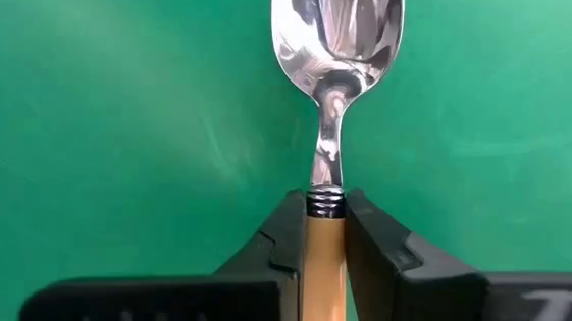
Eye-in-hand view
(1) Which one is deeper in the image, the surface at <470, 123> or the surface at <264, 232>?
Solution: the surface at <470, 123>
(2) Give me the depth of the spoon near <334, 32>. Measure in mm.
Solution: 100 millimetres
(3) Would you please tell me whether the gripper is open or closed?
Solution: Closed around a handle.
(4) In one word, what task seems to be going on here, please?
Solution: Grasping
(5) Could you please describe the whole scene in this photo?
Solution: A shiny metal spoon with an orange-tan handle lies in the middle of the view, over a plain green surface. The dark jaws of a gripper come in from the bottom corners and meet around the handle, just below the spoon's metal neck.
